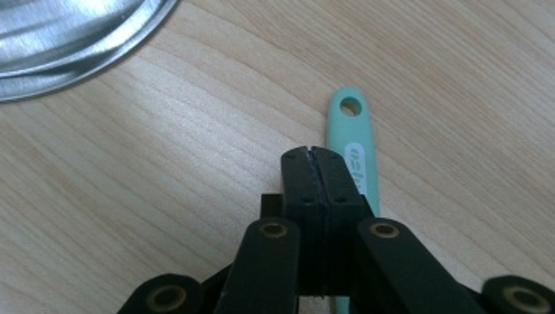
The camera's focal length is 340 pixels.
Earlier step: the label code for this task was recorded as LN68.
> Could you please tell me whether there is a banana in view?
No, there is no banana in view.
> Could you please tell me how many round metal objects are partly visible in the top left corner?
There is one round metal object there.
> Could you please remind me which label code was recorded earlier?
The code was LN68.
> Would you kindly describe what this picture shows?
A black gripper is positioned over a light wood-grain surface, with a teal handle that has a hole at its end beside it and part of a shiny, round metal object in the upper left corner.
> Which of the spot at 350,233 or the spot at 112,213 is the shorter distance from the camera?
The spot at 350,233
